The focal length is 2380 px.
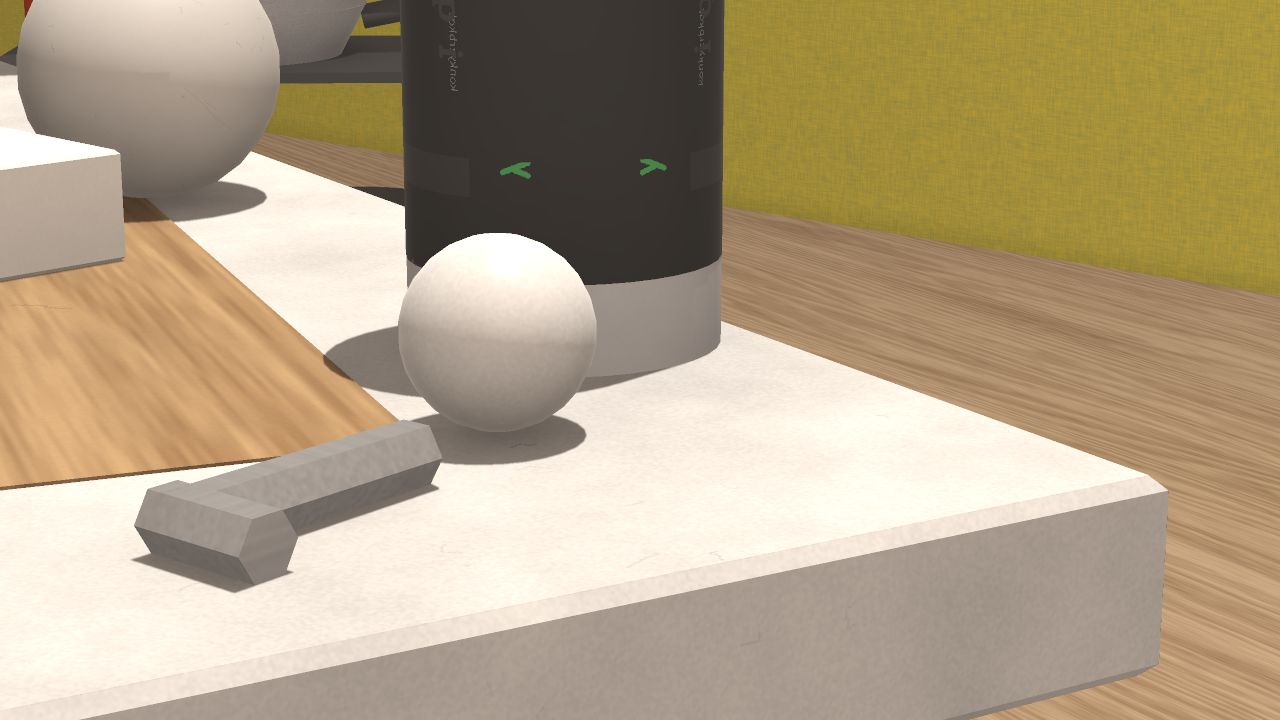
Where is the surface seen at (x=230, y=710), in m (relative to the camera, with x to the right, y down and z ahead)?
(-0.045, 0.038, 0.259)

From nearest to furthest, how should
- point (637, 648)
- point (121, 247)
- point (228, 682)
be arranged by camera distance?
point (228, 682)
point (637, 648)
point (121, 247)

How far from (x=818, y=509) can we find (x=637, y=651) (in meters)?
0.039

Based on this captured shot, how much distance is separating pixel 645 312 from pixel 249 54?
0.164 metres

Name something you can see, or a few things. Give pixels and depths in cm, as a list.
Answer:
- ball [497,332]: 33.1 cm

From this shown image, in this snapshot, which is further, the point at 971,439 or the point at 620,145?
the point at 620,145

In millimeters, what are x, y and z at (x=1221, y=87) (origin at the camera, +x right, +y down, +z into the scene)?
(854, -400, 3496)

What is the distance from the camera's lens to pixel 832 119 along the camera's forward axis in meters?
3.985

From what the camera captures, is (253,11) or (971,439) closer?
(971,439)

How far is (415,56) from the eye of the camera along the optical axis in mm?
379

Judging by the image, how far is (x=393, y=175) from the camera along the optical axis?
4.482 meters

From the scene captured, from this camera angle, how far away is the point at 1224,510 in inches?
98.55

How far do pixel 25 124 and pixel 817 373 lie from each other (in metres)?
0.326

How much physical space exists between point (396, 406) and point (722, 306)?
10.061 feet

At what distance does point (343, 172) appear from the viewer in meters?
4.514

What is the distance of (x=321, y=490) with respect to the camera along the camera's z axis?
304mm

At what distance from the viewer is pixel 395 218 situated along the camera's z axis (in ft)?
1.666

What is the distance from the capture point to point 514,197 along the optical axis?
372mm
